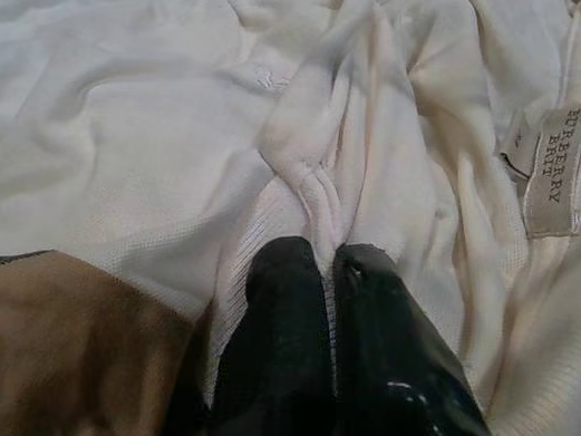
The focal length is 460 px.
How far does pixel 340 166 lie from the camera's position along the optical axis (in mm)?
127

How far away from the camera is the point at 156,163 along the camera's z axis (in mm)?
131

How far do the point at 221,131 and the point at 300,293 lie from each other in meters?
0.078

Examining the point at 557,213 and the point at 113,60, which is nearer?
the point at 557,213

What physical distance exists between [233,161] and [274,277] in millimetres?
58

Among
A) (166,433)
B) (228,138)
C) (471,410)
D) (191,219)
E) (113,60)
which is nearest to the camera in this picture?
(471,410)

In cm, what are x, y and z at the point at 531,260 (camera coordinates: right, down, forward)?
(6.6, 1.2, 12.5)

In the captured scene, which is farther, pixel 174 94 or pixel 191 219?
pixel 174 94

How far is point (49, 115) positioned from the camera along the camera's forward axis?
0.480 ft

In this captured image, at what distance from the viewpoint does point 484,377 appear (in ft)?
0.331

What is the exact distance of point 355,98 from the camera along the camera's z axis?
142mm

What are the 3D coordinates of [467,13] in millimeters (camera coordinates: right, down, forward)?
(58, -67, 151)

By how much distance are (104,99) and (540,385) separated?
0.491ft

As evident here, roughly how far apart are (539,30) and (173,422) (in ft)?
0.544

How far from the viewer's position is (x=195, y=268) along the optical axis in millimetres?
103

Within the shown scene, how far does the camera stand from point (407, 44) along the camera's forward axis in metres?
0.152

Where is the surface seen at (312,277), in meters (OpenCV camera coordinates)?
(0.004, 0.010, 0.080)

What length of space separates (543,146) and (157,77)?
130 millimetres

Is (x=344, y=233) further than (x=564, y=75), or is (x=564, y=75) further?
(x=564, y=75)

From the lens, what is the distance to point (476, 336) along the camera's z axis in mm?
108

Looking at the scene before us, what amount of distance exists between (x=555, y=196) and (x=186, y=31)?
0.138 meters

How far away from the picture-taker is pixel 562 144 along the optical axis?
0.459ft

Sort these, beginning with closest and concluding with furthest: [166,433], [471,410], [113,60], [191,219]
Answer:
[471,410] → [166,433] → [191,219] → [113,60]
